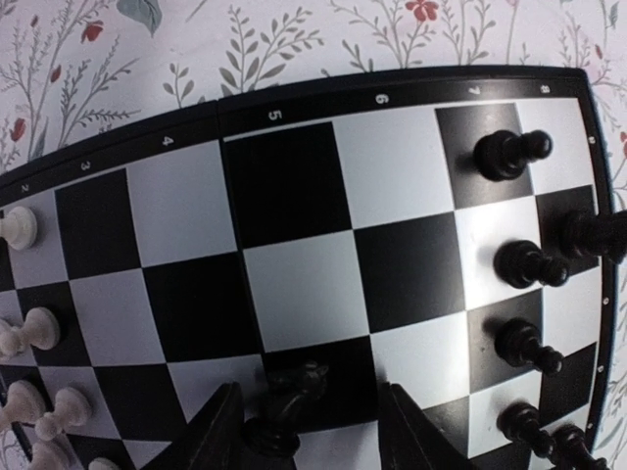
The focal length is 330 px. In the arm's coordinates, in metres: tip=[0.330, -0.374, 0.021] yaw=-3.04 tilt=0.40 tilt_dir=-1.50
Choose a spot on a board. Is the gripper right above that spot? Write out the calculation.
Board: pixel (245, 237)
Going straight down, the gripper lands at: (311, 399)
Offset right in the image ≈ -0.019 m
Offset up in the image ≈ 0.050 m
Image right, in the arm's axes = (cos(yaw), sin(yaw)) = (cos(-3.04), sin(-3.04)) = (-0.995, -0.101)
Image up, in the arm's axes = (-sin(yaw), cos(yaw)) = (0.101, -0.995)
Move = offset right × image right + offset up × image up = -0.019 × (-0.995, -0.101) + 0.050 × (0.101, -0.995) = (0.024, -0.048) m
Target = tip + move = (0.330, -0.374) + (0.024, -0.048) = (0.354, -0.422) m
Length of the move = √(0.024² + (-0.048)²) = 0.054 m
Lined up (within 0.02 m)? 0.054 ≥ 0.02, so no
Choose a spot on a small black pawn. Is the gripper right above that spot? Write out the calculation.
Small black pawn: pixel (521, 263)
Going straight down, the gripper lands at: (311, 399)
Offset right in the image ≈ 0.064 m
Offset up in the image ≈ 0.042 m
Image right, in the arm's axes = (cos(yaw), sin(yaw)) = (cos(-3.04), sin(-3.04)) = (-0.995, -0.101)
Image up, in the arm's axes = (-sin(yaw), cos(yaw)) = (0.101, -0.995)
Move = offset right × image right + offset up × image up = 0.064 × (-0.995, -0.101) + 0.042 × (0.101, -0.995) = (-0.059, -0.048) m
Target = tip + move = (0.330, -0.374) + (-0.059, -0.048) = (0.271, -0.422) m
Length of the move = √((-0.059)² + (-0.048)²) = 0.076 m
Lined up (within 0.02 m)? 0.076 ≥ 0.02, so no
